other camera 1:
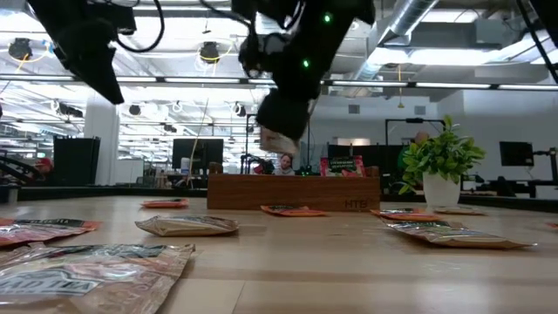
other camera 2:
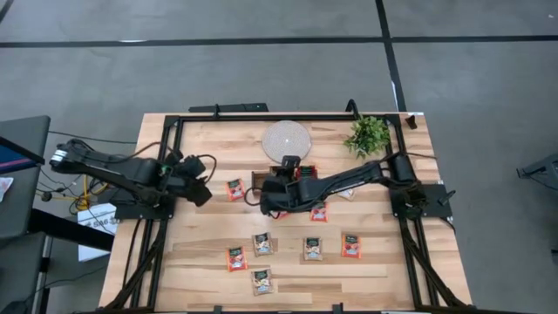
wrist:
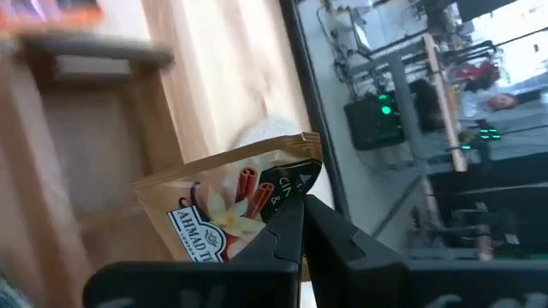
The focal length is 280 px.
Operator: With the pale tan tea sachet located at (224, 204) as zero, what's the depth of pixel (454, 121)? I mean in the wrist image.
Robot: ~2.20 m
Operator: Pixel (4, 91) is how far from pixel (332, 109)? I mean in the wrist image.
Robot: ~2.42 m
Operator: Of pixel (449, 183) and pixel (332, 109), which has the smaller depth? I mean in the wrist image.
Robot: pixel (332, 109)
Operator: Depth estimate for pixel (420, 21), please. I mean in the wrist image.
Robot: ~2.65 m
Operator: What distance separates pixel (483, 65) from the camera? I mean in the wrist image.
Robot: ~2.56 m
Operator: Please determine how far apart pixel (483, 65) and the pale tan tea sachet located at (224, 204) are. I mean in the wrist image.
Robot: ~3.26 m
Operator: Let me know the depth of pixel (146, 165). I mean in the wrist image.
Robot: ~0.20 m
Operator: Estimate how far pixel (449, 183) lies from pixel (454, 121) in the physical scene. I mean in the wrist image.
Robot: ~1.30 m
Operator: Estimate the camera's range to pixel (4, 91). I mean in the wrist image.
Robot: ~0.12 m
